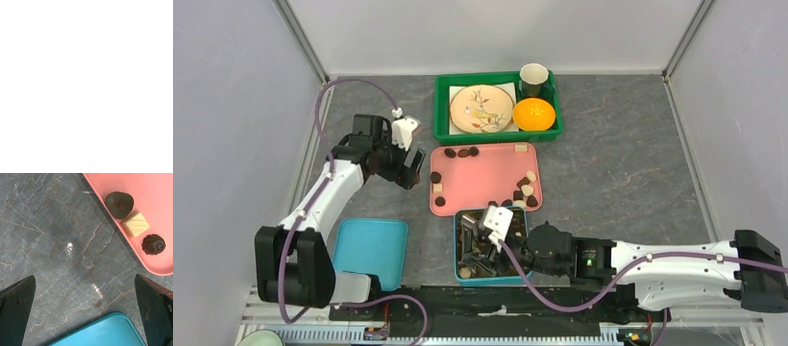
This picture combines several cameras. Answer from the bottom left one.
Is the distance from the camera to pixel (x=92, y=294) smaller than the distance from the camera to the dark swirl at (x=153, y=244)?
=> no
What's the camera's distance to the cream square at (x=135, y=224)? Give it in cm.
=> Depth: 21.5 centimetres.
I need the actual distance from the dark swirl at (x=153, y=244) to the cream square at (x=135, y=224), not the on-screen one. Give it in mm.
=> ~35 millimetres
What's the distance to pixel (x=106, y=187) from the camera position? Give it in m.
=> Somewhere near 0.219 metres.
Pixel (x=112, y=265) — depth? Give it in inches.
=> Close to 9.7 inches.
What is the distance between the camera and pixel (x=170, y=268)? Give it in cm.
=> I'd say 24.1 centimetres.
